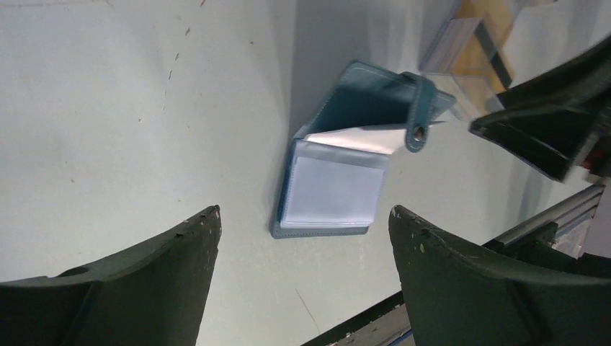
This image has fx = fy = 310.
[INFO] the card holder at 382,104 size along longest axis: 154mm
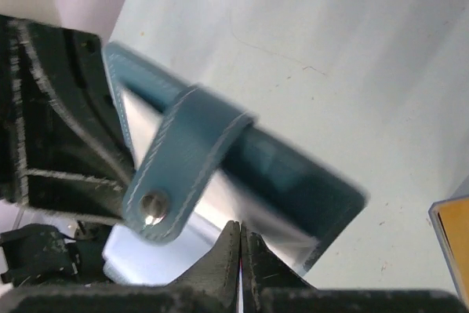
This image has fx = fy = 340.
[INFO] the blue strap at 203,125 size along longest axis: 49mm
